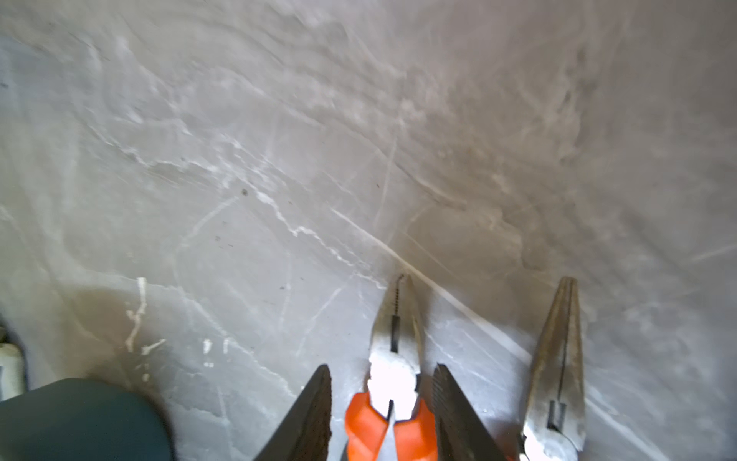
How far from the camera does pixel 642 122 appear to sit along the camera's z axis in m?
0.094

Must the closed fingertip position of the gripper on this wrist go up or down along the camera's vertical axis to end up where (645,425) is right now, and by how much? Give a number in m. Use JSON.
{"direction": "down", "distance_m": 0.019}

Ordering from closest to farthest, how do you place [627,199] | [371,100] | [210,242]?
[627,199] → [371,100] → [210,242]

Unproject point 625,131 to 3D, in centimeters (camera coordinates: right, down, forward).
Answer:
(9.2, -3.5, 9.6)

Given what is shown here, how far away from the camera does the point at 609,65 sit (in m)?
0.096

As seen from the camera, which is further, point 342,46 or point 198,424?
point 198,424

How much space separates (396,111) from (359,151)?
2.4 centimetres

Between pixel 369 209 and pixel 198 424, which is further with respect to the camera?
pixel 198 424

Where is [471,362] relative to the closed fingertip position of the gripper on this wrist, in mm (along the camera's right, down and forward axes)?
(43, 5, 25)

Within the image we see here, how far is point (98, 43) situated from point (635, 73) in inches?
12.52

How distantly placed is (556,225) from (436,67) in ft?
0.268

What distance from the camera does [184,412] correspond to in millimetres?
185

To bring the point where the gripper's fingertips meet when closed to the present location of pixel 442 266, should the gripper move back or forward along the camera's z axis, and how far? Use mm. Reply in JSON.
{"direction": "forward", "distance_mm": 26}

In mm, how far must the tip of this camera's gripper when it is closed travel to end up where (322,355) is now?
60

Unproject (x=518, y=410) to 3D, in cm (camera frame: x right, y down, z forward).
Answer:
(6.3, 7.4, 11.5)

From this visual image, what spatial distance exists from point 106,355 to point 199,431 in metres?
0.105

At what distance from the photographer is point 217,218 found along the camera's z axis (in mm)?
163

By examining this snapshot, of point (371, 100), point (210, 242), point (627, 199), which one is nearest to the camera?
point (627, 199)

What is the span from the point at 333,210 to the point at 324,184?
0.046ft

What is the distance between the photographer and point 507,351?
0.114 metres

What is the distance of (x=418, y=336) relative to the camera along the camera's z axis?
0.372 ft

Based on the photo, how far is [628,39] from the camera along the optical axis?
0.309 feet

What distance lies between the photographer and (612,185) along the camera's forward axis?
0.322ft

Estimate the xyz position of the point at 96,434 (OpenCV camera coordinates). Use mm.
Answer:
(-172, 115, 158)

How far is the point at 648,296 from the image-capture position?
0.096 metres

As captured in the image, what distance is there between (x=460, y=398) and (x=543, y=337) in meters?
0.045

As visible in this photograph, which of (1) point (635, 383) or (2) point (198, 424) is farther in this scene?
(2) point (198, 424)
